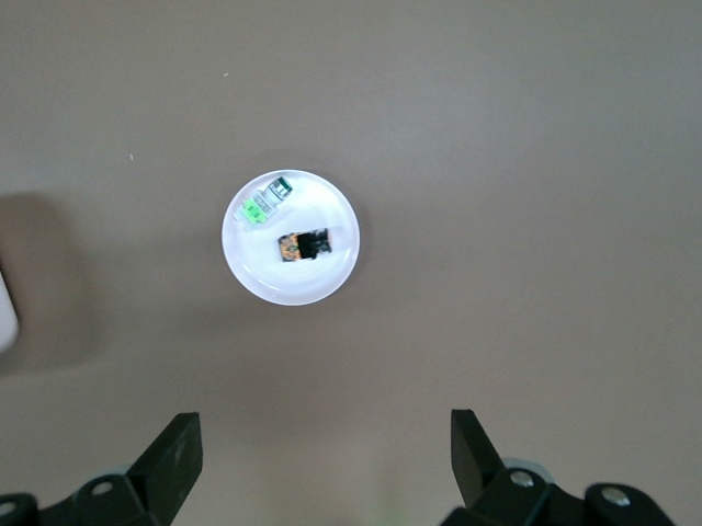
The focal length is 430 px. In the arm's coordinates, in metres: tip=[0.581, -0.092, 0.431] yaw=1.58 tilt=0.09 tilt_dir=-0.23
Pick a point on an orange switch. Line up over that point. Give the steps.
Orange switch: pixel (303, 244)
Spot straight below the gripper: (349, 246)
Offset right in the image ≈ -0.060 m
Offset up in the image ≈ 0.007 m
Image right, in the arm's axes = (cos(yaw), sin(yaw)) = (cos(1.58), sin(1.58)) = (-0.009, 1.000)
Image up, in the arm's axes = (-sin(yaw), cos(yaw)) = (-1.000, -0.009)
Move = offset right × image right + offset up × image up = -0.060 × (-0.009, 1.000) + 0.007 × (-1.000, -0.009) = (-0.006, -0.060) m
Goal = tip + move = (0.581, -0.092) + (-0.006, -0.060) = (0.575, -0.152) m
Length of the move = √((-0.006)² + (-0.060)²) = 0.060 m
Already lined up (within 0.02 m)? 0.060 ≥ 0.02, so no
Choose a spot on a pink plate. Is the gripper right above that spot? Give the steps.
Pink plate: pixel (249, 274)
Spot straight below the gripper: (349, 246)
Offset right in the image ≈ -0.139 m
Offset up in the image ≈ -0.038 m
Image right, in the arm's axes = (cos(yaw), sin(yaw)) = (cos(1.58), sin(1.58)) = (-0.009, 1.000)
Image up, in the arm's axes = (-sin(yaw), cos(yaw)) = (-1.000, -0.009)
Move = offset right × image right + offset up × image up = -0.139 × (-0.009, 1.000) + (-0.038) × (-1.000, -0.009) = (0.039, -0.139) m
Goal = tip + move = (0.581, -0.092) + (0.039, -0.139) = (0.620, -0.231) m
Length of the move = √(0.039² + (-0.139)²) = 0.144 m
Lined up (within 0.02 m)? 0.144 ≥ 0.02, so no
